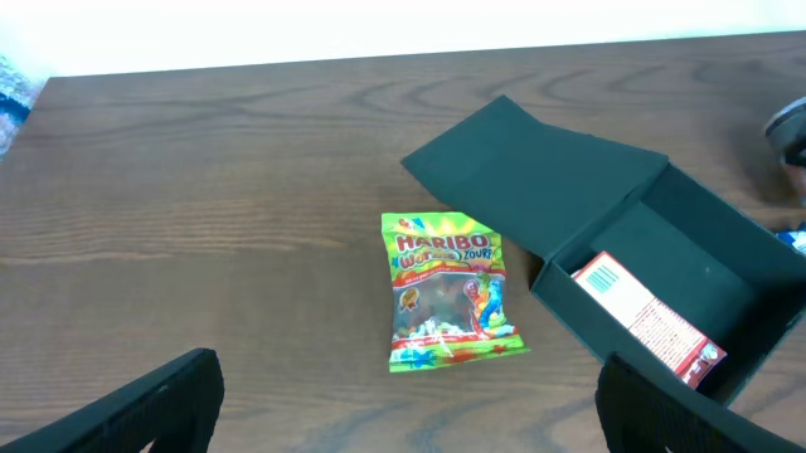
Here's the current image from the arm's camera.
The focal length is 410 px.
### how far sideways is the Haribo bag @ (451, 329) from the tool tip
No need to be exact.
5 centimetres right.

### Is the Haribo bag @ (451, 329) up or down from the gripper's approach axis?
Down.

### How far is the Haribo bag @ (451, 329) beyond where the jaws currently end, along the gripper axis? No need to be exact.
26 centimetres.

